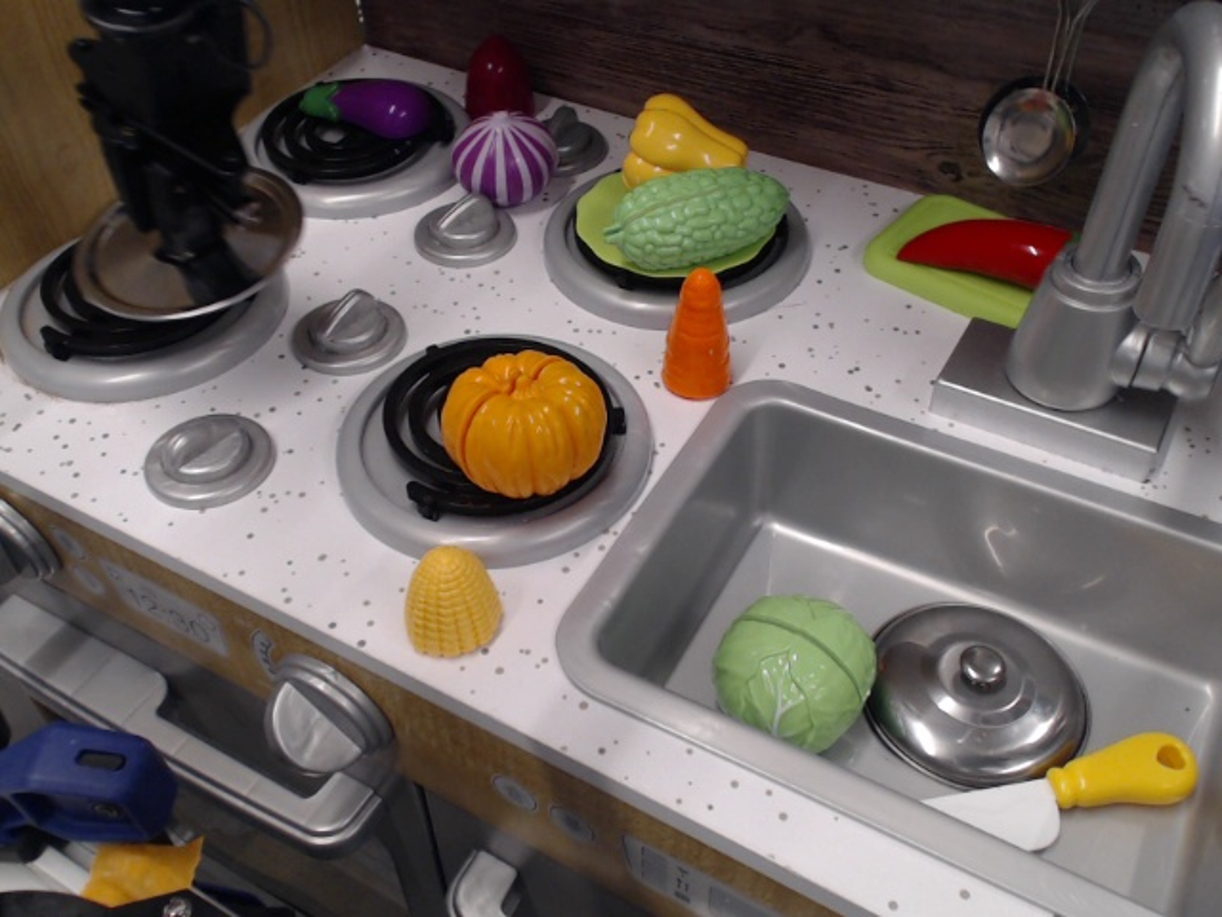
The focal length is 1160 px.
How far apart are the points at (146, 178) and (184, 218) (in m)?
0.041
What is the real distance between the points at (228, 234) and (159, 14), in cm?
10.4
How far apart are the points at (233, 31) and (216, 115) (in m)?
0.032
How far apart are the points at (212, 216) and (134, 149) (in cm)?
3.9
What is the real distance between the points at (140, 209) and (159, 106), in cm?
7.1
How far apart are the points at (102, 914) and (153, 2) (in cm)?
29.9
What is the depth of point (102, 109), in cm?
46.0
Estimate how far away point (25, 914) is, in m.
0.261
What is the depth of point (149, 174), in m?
0.482
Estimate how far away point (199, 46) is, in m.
0.429
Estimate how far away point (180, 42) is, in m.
0.421
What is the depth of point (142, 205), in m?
0.489
